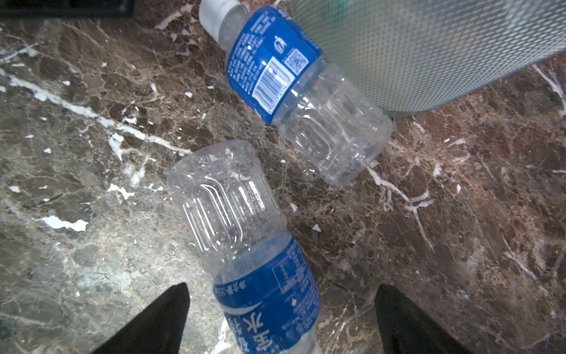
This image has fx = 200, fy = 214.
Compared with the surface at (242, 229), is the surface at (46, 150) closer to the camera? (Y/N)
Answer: N
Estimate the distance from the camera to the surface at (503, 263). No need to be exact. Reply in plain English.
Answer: Roughly 21 cm.
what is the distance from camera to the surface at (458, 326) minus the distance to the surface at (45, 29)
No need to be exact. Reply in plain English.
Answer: Roughly 3 cm farther from the camera.
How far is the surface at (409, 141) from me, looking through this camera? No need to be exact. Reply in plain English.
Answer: Approximately 21 cm.
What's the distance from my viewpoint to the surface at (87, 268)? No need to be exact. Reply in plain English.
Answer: 15 cm, roughly.
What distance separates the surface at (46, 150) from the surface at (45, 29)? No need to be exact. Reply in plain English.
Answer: Roughly 10 cm in a straight line.
